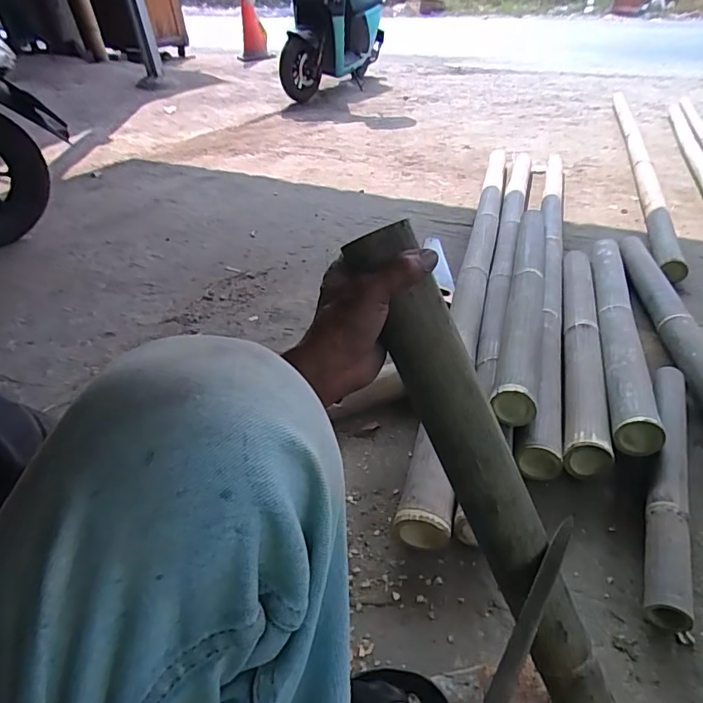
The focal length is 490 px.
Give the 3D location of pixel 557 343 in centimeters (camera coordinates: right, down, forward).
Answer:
(48.9, -1.8, 112.3)

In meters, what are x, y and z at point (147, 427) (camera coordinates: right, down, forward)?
(-0.069, 0.026, 0.172)

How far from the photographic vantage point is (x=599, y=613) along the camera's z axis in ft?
2.187

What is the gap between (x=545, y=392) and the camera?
947 mm

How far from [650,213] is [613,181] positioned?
2.295ft

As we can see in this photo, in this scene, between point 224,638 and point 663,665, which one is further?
point 663,665

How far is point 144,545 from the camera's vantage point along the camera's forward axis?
0.170 meters

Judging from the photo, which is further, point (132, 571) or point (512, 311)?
point (512, 311)

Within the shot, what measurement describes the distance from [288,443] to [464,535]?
64.1 cm

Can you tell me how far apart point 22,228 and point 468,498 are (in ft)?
6.951

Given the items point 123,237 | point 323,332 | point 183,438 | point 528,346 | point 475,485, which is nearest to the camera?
point 183,438

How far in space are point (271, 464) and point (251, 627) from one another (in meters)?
0.064

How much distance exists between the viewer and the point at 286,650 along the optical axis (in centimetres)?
21.8

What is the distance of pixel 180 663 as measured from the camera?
7.55 inches

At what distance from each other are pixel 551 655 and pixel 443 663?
20.1 centimetres

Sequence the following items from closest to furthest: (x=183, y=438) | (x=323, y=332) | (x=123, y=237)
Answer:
(x=183, y=438), (x=323, y=332), (x=123, y=237)

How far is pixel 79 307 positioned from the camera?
1.480 m

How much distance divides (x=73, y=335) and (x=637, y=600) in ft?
4.577

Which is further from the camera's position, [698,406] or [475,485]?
[698,406]

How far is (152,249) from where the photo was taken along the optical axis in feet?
5.933

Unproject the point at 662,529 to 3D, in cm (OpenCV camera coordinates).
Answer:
(46.8, 26.8, 69.8)

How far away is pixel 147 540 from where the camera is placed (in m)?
0.170

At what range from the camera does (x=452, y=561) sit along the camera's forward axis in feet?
2.437
